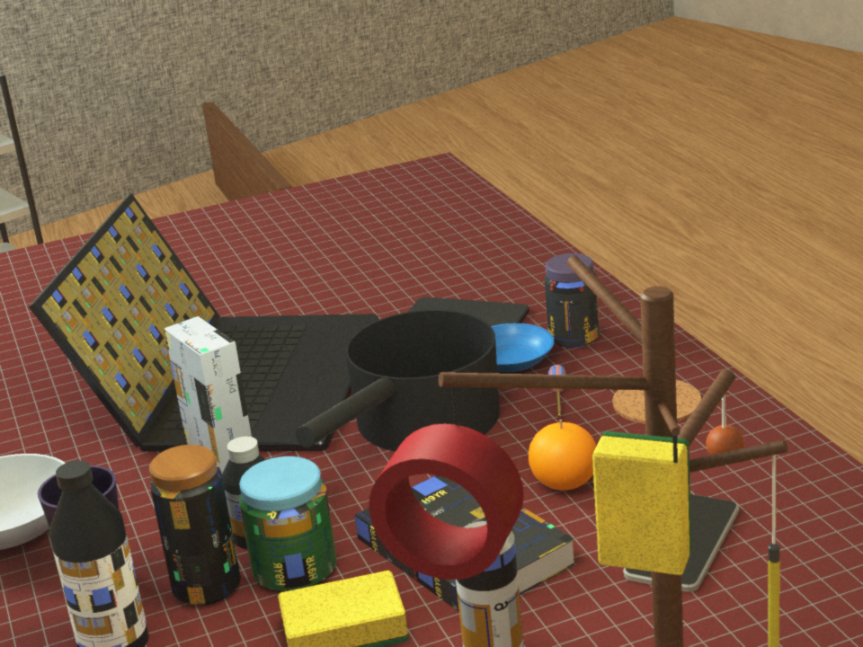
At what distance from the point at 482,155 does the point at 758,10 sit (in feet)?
4.966

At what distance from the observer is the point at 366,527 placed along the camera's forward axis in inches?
58.69

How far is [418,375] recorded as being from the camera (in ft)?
5.881

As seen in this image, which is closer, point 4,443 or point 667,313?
point 667,313

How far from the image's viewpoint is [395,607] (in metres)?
1.352

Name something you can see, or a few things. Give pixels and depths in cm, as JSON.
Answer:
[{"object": "pot", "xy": [413, 397], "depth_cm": 162.1}, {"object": "bottle", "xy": [95, 563], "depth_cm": 132.4}]

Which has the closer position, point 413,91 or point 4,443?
point 4,443

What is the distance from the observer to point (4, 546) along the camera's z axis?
1530 mm

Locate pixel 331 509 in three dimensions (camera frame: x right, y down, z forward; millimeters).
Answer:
(-105, 195, 1568)

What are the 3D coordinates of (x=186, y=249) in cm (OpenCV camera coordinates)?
(-36.9, -11.2, 225.4)

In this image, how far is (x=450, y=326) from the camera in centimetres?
175.9

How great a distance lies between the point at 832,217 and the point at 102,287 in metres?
2.642

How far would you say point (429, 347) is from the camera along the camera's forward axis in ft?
5.833

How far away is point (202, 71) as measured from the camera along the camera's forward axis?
4669mm

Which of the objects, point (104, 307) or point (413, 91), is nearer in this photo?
point (104, 307)

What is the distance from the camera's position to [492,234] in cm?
219.3

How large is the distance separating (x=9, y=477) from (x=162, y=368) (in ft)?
0.813

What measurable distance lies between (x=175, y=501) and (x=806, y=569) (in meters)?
0.590
